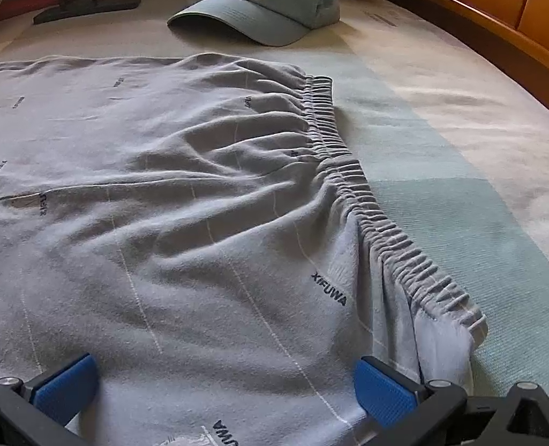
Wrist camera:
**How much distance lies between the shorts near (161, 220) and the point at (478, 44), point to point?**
They're about 664mm apart.

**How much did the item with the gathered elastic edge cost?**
Can't tell from the photo

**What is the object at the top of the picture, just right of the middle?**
A cap

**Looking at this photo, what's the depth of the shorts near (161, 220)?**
The depth is 173mm.

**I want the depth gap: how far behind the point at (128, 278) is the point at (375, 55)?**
273mm.

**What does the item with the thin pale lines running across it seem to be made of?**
Fabric

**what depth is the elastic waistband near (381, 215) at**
Around 192mm.

